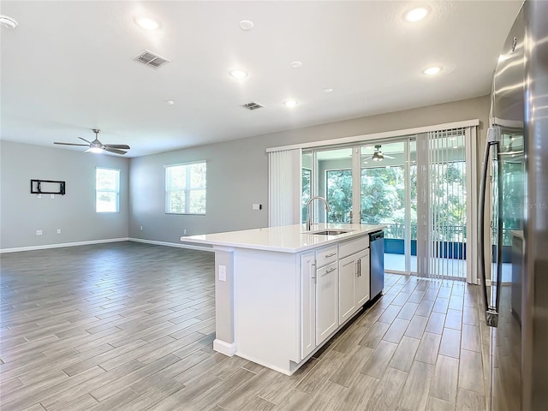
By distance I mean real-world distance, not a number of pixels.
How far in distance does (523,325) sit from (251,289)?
165 cm

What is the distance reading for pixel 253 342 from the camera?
86.5 inches

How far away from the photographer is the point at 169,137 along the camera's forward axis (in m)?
6.71

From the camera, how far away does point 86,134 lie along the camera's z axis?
6375 mm

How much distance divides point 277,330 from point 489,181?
321 centimetres

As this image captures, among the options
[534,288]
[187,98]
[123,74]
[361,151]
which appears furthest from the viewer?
[361,151]

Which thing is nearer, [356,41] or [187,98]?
[356,41]

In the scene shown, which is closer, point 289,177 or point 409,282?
point 409,282

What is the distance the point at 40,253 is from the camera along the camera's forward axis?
6.93m

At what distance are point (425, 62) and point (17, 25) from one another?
3.86 metres

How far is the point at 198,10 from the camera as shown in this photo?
2285 mm

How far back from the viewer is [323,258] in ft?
7.44

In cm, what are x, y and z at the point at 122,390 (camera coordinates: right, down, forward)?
(-95, 116, 184)

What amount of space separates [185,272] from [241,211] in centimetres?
223

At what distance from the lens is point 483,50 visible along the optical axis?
2906mm

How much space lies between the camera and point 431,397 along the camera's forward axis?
177 cm

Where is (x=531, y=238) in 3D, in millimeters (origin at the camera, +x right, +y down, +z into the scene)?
(676, 87, 770)

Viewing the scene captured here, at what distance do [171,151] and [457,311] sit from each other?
7.62 m

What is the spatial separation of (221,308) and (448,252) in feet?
12.1

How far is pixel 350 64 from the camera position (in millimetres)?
3203

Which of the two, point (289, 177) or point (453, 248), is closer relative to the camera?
point (453, 248)

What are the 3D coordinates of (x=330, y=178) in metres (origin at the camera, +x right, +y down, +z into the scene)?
(1.43, -0.69, 7.44)

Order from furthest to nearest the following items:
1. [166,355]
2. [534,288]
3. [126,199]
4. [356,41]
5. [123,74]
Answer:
[126,199], [123,74], [356,41], [166,355], [534,288]
